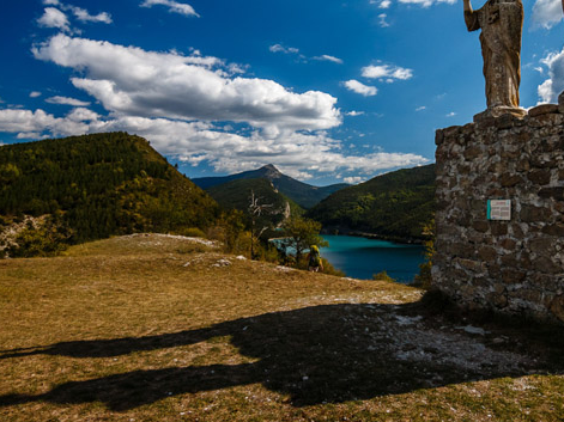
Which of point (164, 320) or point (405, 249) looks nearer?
point (164, 320)

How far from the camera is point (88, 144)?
221 feet

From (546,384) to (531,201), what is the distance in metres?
2.42

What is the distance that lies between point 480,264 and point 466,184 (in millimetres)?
1335

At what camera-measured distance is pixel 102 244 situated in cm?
1978

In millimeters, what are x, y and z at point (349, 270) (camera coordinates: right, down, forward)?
(8886, 7508, 46607)

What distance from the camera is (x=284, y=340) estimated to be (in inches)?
208

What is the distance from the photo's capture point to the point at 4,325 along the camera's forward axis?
23.4 feet

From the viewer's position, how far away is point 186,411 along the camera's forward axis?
138 inches

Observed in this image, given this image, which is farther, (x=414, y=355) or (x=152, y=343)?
(x=152, y=343)

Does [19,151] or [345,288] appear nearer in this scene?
[345,288]

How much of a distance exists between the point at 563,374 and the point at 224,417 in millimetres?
3437

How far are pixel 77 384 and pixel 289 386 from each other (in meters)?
2.17

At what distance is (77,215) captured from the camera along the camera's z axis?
45357 mm

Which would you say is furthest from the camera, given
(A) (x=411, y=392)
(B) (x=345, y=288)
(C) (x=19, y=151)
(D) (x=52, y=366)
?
(C) (x=19, y=151)

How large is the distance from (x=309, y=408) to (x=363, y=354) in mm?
1371

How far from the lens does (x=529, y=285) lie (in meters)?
4.68

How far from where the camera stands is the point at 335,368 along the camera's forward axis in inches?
164

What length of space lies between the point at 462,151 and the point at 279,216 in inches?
898

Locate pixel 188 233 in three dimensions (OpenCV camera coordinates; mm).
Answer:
(-6472, 1542, 28953)

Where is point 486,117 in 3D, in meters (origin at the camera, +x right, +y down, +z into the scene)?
(3.29, -1.49, 5.32)

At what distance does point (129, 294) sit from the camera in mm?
9383

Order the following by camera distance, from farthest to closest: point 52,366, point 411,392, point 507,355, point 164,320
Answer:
point 164,320, point 52,366, point 507,355, point 411,392
